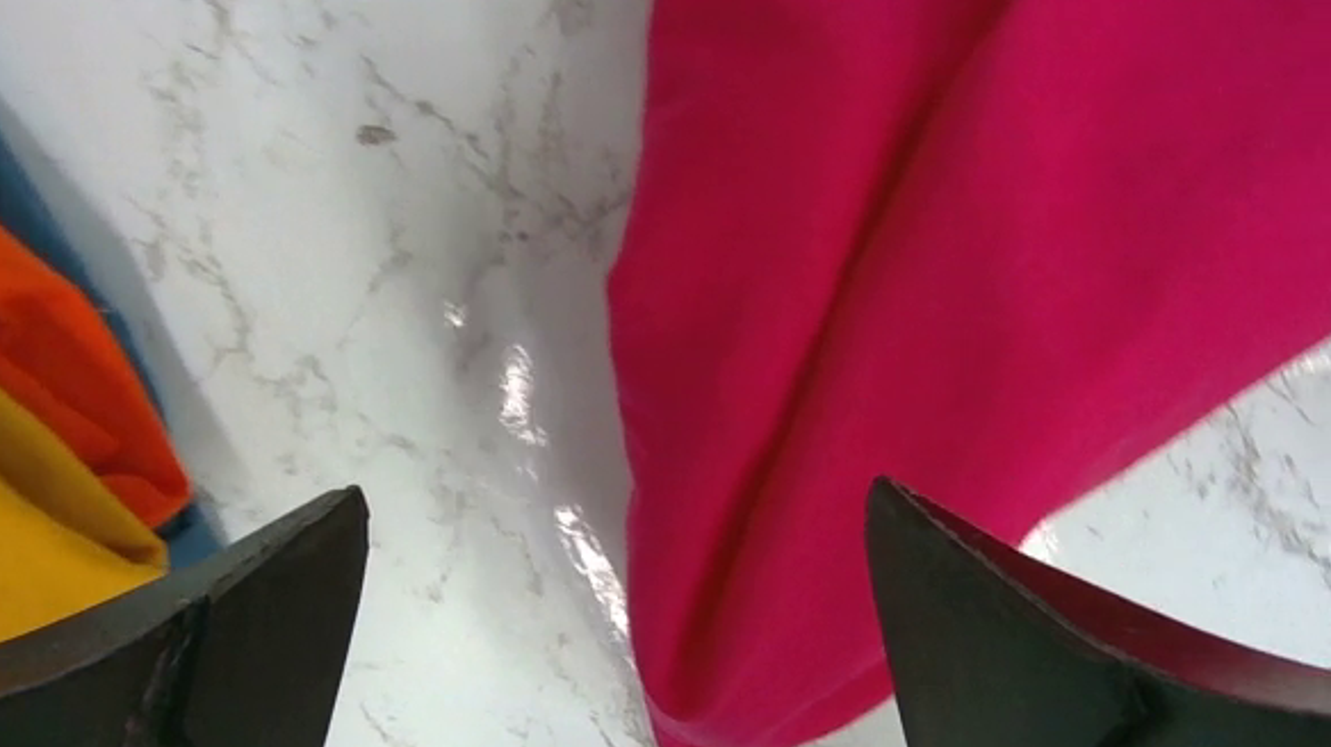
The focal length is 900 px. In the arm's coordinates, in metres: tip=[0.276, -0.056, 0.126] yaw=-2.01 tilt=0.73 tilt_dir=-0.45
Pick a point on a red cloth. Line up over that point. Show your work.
Red cloth: pixel (985, 201)
Spot straight below the gripper: (612, 428)
Gap right in the picture ≈ 0.073 m
Gap up in the picture ≈ 0.051 m
Picture right, in the arm's axes = (cos(yaw), sin(yaw)) = (cos(-2.01), sin(-2.01)) = (-0.425, -0.905)
Picture up, in the arm's axes = (-sin(yaw), cos(yaw)) = (0.905, -0.425)
Move = gap right × picture right + gap up × picture up = 0.073 × (-0.425, -0.905) + 0.051 × (0.905, -0.425) = (0.015, -0.088) m
New position = tip + move = (0.276, -0.056) + (0.015, -0.088) = (0.291, -0.144) m
Distance to move = √(0.015² + (-0.088)²) = 0.089 m
Lined up before the move (within 0.02 m)? 0.089 ≥ 0.02, so no
